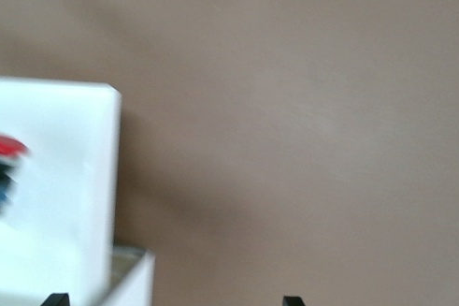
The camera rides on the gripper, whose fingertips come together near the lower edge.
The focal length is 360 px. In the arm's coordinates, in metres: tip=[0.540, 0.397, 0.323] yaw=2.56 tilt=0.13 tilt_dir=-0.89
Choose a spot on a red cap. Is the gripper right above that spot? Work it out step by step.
Red cap: pixel (5, 146)
Spot straight below the gripper: (224, 199)
Gap right in the picture ≈ -0.200 m
Gap up in the picture ≈ 0.073 m
Picture right, in the arm's axes = (cos(yaw), sin(yaw)) = (cos(2.56), sin(2.56)) = (-0.836, 0.549)
Picture up, in the arm's axes = (-sin(yaw), cos(yaw)) = (-0.549, -0.836)
Move = gap right × picture right + gap up × picture up = -0.200 × (-0.836, 0.549) + 0.073 × (-0.549, -0.836) = (0.127, -0.171) m
Goal = tip + move = (0.540, 0.397) + (0.127, -0.171) = (0.667, 0.226) m
Distance to move = √(0.127² + (-0.171)²) = 0.213 m
Lined up (within 0.02 m)? 0.213 ≥ 0.02, so no
